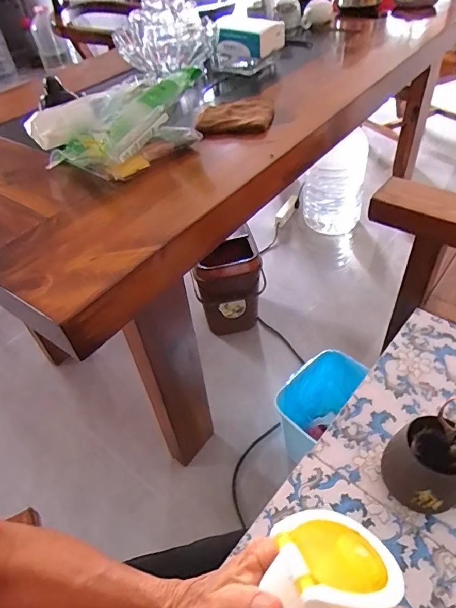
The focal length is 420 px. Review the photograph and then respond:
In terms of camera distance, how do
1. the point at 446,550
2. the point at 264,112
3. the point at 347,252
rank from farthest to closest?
1. the point at 347,252
2. the point at 264,112
3. the point at 446,550

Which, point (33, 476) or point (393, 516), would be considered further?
point (33, 476)

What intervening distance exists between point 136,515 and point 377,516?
28.18 inches

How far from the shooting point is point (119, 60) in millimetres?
1019

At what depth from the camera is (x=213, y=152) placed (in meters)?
0.700

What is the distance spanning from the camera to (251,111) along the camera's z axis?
0.790m

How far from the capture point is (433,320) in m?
0.612

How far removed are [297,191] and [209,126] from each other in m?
1.101

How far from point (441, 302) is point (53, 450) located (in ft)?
3.345

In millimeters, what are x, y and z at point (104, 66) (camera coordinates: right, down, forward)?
(-312, -603, 1062)

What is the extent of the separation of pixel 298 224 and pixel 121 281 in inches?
56.34

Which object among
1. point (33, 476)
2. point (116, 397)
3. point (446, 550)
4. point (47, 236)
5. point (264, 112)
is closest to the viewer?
point (446, 550)

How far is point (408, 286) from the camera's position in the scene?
76.8 cm

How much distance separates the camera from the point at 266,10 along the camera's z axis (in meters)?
1.168

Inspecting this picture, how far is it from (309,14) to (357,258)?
3.064ft

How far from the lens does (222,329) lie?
130.3 centimetres

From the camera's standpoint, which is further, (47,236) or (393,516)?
(47,236)

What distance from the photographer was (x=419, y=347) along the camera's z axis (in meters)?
0.581

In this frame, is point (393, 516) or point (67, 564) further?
point (393, 516)

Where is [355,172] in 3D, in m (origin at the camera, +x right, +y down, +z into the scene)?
(0.493, -0.508, 1.615)

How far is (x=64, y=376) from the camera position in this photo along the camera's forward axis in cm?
131.6

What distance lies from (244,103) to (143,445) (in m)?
0.850

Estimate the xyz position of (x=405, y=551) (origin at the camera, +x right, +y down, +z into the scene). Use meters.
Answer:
(0.175, 0.244, 0.406)
